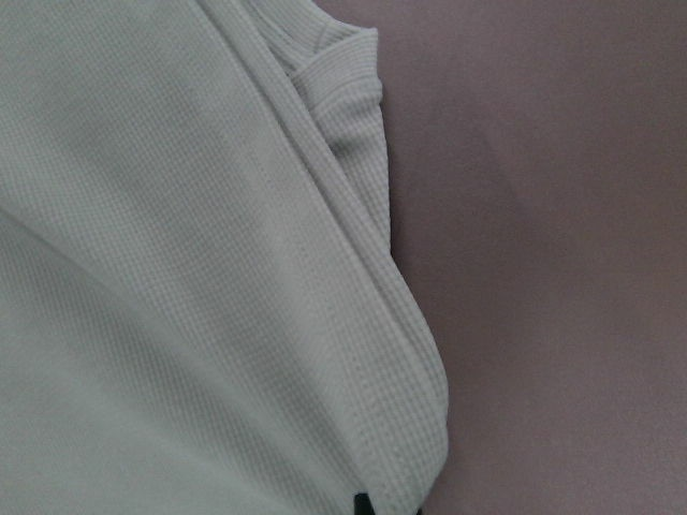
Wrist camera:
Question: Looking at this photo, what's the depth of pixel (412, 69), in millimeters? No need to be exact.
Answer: 185 millimetres

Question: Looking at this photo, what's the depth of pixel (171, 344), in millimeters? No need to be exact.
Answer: 193 millimetres

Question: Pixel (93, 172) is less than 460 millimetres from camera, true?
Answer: Yes

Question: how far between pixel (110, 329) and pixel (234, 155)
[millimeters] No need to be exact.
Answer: 87 millimetres

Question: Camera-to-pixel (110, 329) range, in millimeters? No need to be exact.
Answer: 201 millimetres

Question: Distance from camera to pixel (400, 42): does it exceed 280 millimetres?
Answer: No

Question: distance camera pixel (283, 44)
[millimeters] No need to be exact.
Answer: 191 millimetres

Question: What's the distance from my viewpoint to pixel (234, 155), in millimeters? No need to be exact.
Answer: 190 millimetres

